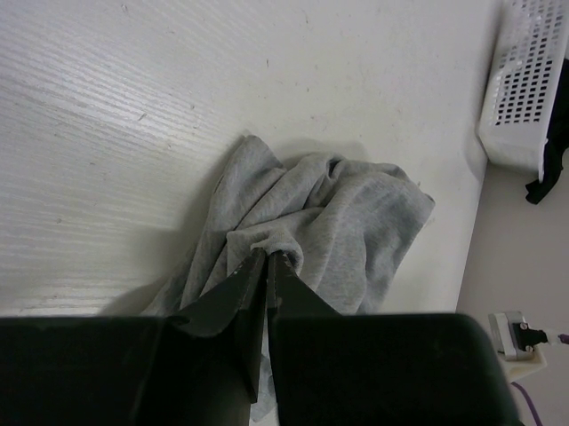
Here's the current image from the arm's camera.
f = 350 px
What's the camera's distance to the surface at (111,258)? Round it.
16 centimetres
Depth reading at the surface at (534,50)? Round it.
56 centimetres
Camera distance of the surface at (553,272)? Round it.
68 centimetres
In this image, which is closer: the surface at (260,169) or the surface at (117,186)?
the surface at (117,186)
